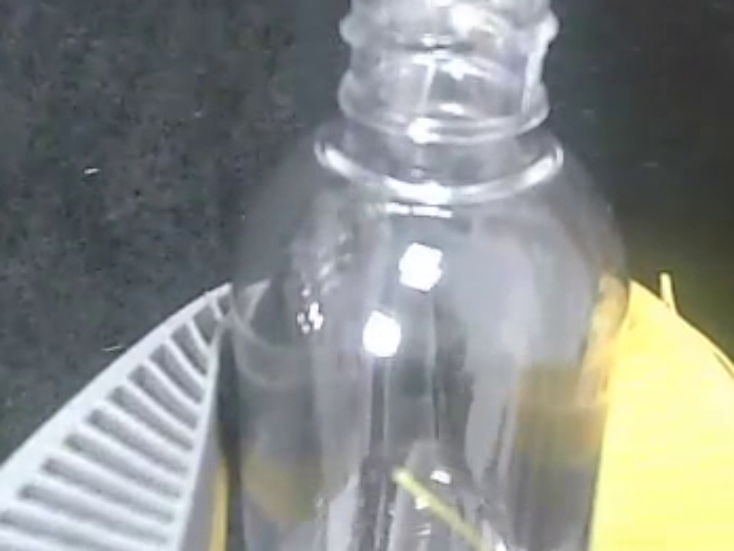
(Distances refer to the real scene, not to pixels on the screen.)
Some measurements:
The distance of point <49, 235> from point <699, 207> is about 10.7cm.
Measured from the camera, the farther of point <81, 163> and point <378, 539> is point <81, 163>.
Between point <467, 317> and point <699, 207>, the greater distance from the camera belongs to point <699, 207>.
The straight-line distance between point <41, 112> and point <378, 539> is 9.1cm.
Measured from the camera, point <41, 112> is 15.6cm away.
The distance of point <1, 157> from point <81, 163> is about 1.3cm.
